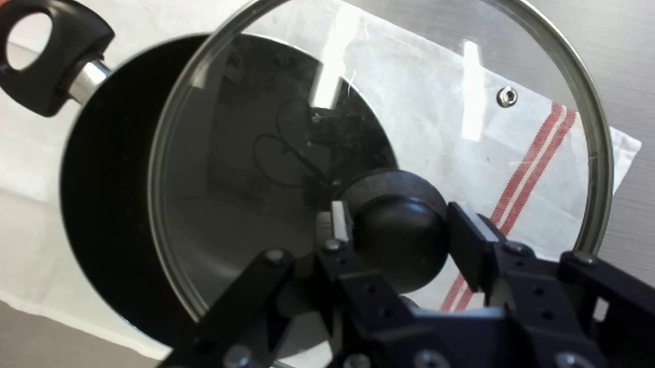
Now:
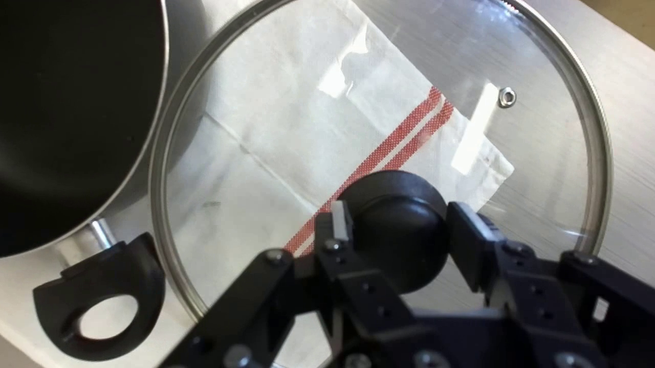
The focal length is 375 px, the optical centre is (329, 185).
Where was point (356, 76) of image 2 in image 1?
[488, 117]
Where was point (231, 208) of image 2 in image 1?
hidden
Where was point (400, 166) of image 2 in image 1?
[542, 172]
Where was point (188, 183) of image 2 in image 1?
hidden
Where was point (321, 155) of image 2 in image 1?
[475, 186]
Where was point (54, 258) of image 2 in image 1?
hidden
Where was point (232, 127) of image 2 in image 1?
hidden
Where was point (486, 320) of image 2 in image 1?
on the gripper
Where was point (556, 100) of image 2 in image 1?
out of view
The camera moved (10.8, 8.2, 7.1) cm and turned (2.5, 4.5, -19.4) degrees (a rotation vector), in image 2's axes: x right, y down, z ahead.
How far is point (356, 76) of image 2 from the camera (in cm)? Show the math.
Same point in image 1: (488, 117)
Lens distortion: small
Corrected for the turn = (488, 117) rotated by (-2.5, -4.5, 19.4) degrees = (465, 185)
Parallax in x = 465 - 356 = 109 px
Pixels from centre = 465 - 329 = 136 px
Depth = (focal length * move right - pixels from centre * move ahead) / parallax = (375 * 10.8 - 136 * 7.1) / 109 = (4050 - 965.6) / 109 = 3084.4 / 109 = 28.3 cm
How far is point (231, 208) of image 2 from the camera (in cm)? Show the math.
Same point in image 1: hidden, so can't triangulate
Depth by eye ≈ 30.9 cm
